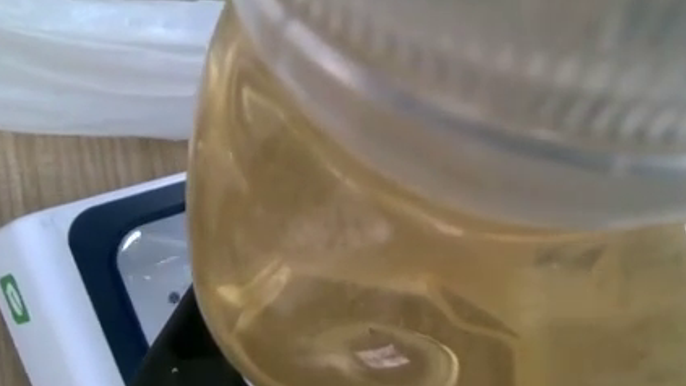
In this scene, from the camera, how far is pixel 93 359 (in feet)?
0.606

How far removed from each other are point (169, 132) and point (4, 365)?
4.50 inches

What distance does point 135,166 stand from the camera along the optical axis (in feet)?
0.817

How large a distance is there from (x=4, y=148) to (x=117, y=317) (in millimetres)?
87

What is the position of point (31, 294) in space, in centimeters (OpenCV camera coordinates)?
(-10.4, 3.4, 18.0)

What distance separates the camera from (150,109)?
0.222 metres

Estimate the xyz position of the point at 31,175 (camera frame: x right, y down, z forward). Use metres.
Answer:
(-0.126, -0.007, 0.221)

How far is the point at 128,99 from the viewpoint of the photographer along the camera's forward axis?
0.689 ft

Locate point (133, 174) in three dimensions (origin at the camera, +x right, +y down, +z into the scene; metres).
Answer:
(-0.095, -0.008, 0.248)

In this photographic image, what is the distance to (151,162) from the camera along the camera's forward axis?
254mm

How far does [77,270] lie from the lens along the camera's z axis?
7.23 inches

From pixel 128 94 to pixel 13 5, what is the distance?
0.052 meters

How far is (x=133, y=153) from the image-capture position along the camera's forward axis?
24.9 centimetres

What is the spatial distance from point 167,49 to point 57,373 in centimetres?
12.0

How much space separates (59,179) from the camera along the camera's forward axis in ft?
0.746

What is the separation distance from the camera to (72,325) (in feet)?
0.594
